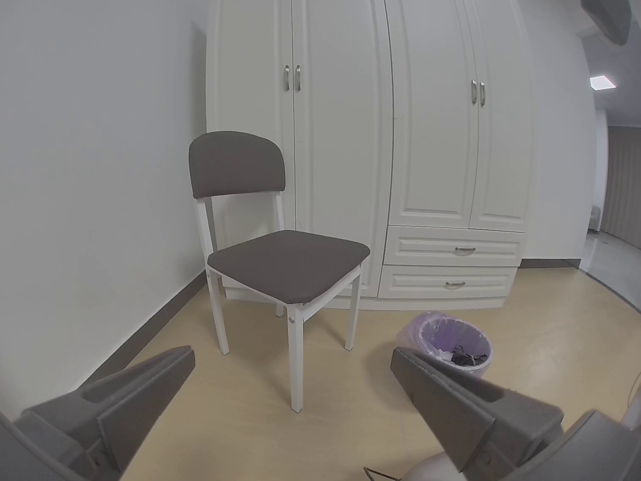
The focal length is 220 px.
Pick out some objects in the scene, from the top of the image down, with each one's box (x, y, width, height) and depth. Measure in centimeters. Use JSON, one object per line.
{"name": "brown chair", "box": [189, 131, 181, 281], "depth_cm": 51.0}
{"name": "purple trash can", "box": [397, 311, 96, 66], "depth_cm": 58.8}

